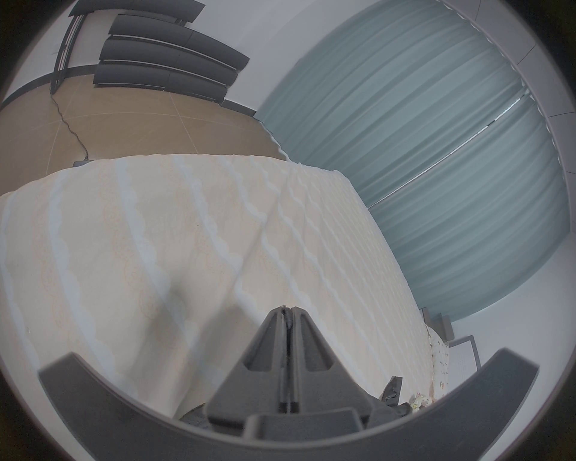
Depth estimate for the spot at pixel (216, 367), please.
A. 1.3 centimetres
B. 2.7 centimetres
C. 5.3 centimetres
D. 10.6 centimetres
D.
depth from camera for the spot at pixel (191, 194)
A. 17.0 centimetres
B. 4.2 centimetres
C. 8.5 centimetres
A.
What's the distance to the spot at pixel (304, 137) from the camera position?
A. 64.0 centimetres
B. 233.0 centimetres
C. 98.5 centimetres
D. 151.5 centimetres
D.
Say the depth of the spot at pixel (304, 339).
A. 6.3 centimetres
B. 9.1 centimetres
A.
